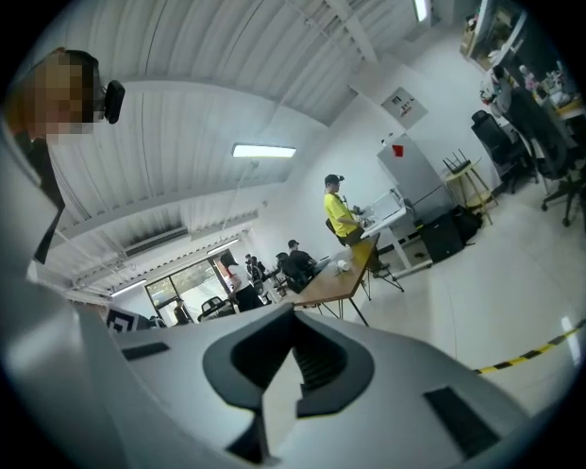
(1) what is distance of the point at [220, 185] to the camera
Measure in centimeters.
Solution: roughly 244 cm
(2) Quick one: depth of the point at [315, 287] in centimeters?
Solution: roughly 111 cm
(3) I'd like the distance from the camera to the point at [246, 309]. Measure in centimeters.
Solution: roughly 226 cm
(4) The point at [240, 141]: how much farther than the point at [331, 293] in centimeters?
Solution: roughly 108 cm
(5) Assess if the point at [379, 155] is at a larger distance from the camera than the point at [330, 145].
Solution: no
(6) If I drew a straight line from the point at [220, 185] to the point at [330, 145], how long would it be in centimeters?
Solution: roughly 231 cm
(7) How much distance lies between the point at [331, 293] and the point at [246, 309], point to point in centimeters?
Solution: roughly 203 cm
